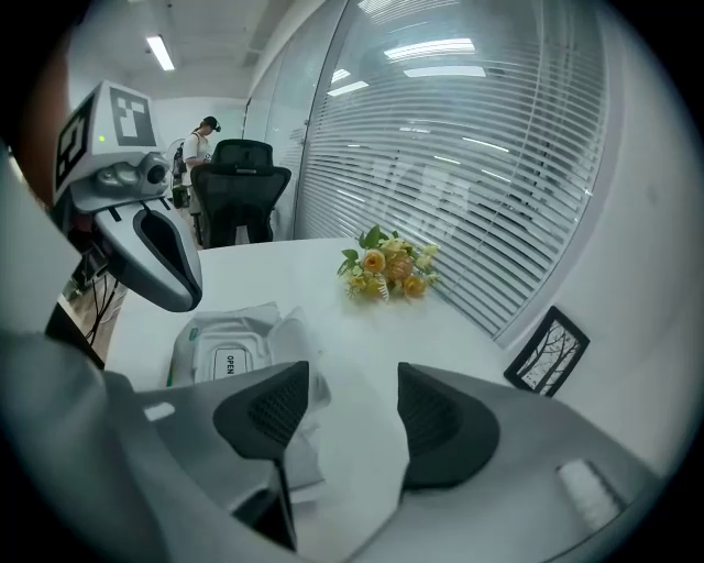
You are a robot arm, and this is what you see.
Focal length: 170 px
The surface at (494, 240) to the surface at (455, 163), how far?
Looks like 20.8 cm.

How far is the surface at (290, 167) from where the picture was taken?
About 94.3 cm from the camera.

Distance between the surface at (290, 167) and the surface at (337, 361) please
Roughly 119.2 cm in a straight line.

Estimate depth: the surface at (337, 361).
Maybe 19.5 cm.

Which is the more faraway one, the surface at (315, 144) or the surface at (494, 240)?
Probably the surface at (315, 144).

Please compute the straight-line distance between the surface at (315, 144) and the surface at (288, 300).
I'd say 89.3 cm.

